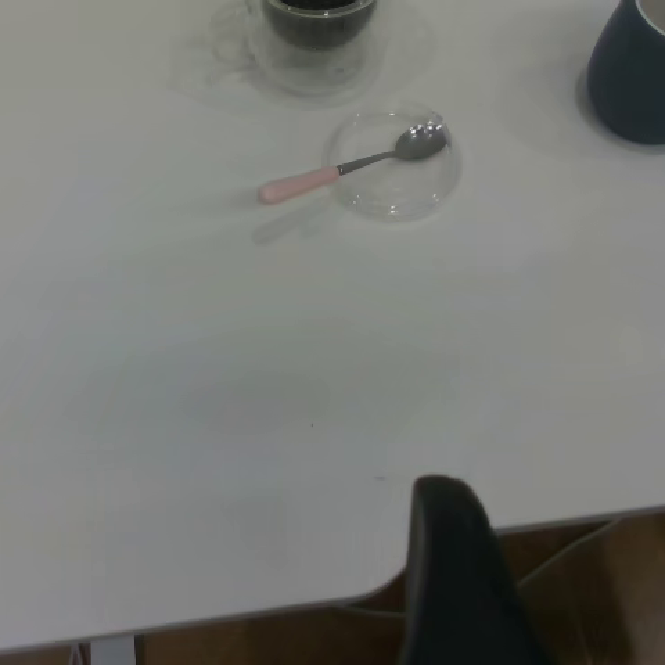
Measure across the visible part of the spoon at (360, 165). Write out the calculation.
Real size ≈ 13.1 cm
Endpoints: (264, 203), (443, 133)
Size in the image = √((443 − 264)² + (203 − 133)²) = 192 px
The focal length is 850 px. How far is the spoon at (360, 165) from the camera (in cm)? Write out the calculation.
Depth = focal length × real size ÷ size in the image = 850 × 13.1 ÷ 192 = 58.0 cm
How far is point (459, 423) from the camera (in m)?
0.49
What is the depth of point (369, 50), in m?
0.60
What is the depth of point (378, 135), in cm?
57.4
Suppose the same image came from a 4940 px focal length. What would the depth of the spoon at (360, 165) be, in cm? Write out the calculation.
Depth = focal length × real size ÷ size in the image = 4940 × 13.1 ÷ 192 = 337.1 cm
